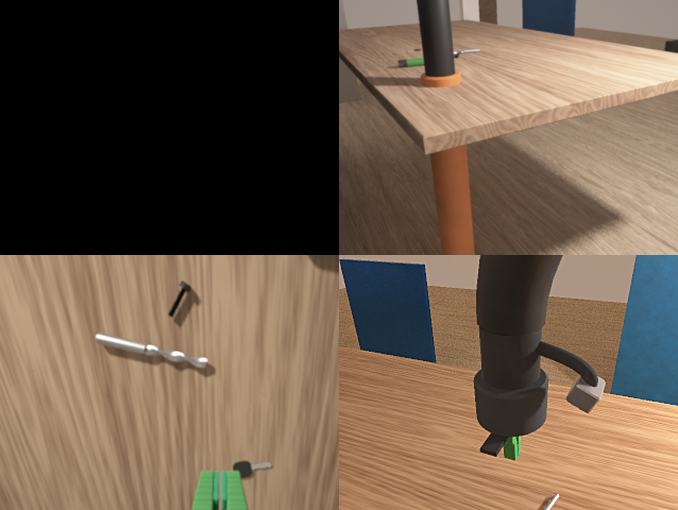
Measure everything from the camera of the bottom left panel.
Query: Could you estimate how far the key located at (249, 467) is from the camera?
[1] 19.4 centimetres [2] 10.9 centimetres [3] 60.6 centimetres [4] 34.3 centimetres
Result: [4] 34.3 centimetres
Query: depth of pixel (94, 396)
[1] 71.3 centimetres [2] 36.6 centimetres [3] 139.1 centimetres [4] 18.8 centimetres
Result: [2] 36.6 centimetres
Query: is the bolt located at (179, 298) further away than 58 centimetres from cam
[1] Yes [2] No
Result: [2] No
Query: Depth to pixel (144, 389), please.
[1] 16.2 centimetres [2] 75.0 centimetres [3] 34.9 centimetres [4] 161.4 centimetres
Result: [3] 34.9 centimetres
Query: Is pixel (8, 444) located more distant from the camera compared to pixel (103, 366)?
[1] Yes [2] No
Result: [1] Yes
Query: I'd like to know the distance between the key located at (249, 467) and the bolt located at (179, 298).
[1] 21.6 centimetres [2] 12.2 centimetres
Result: [1] 21.6 centimetres
